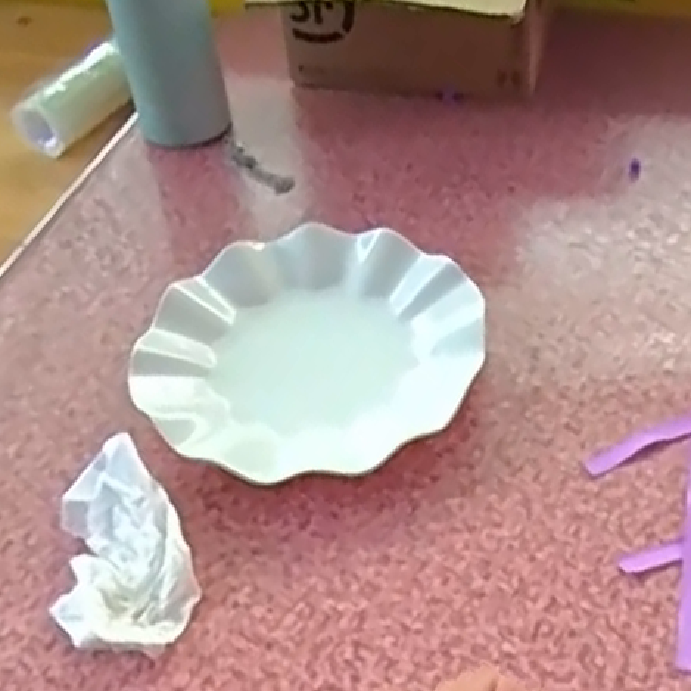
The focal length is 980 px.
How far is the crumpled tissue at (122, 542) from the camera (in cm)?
45.5
